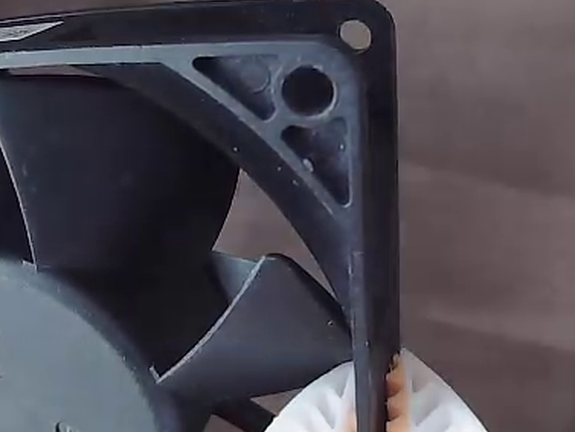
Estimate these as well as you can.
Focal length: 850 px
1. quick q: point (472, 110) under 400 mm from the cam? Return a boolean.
true
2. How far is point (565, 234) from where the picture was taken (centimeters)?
16.7 cm
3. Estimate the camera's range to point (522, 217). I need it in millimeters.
168 mm
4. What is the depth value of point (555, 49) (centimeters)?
15.6 cm
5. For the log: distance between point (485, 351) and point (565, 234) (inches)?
1.3 in
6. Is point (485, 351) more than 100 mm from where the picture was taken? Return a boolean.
true
